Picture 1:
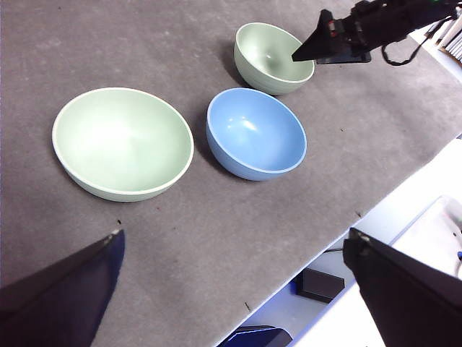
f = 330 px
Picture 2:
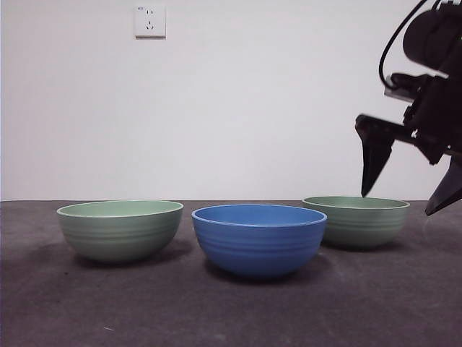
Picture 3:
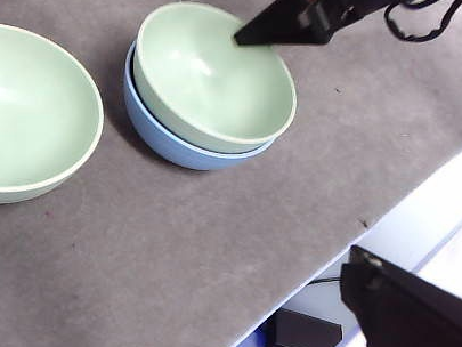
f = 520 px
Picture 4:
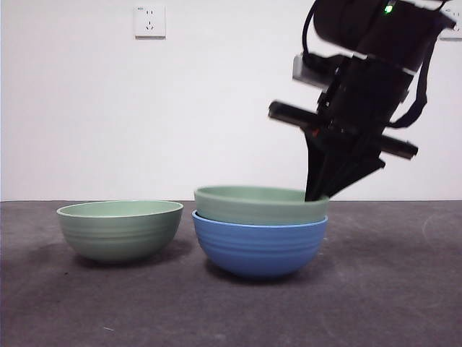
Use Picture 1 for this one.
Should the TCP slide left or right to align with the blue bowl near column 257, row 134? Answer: right
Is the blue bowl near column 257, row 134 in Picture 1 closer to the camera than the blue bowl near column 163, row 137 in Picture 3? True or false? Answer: false
